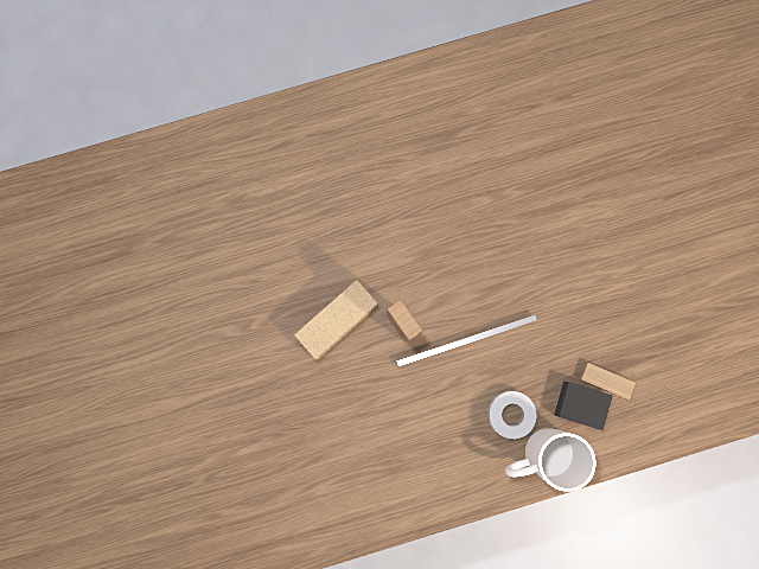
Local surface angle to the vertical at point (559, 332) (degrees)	90
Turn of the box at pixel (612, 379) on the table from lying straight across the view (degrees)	23
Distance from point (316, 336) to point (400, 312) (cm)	15.0
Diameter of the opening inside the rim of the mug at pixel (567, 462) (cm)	6.7
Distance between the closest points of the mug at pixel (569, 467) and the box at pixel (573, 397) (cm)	1.7
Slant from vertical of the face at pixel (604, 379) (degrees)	89
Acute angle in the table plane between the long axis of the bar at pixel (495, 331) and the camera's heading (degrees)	75
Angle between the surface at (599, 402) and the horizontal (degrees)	0
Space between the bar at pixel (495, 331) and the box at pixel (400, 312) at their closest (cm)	2.1
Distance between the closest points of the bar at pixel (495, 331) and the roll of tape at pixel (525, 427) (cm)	8.3
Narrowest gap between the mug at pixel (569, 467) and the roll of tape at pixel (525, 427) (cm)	0.9
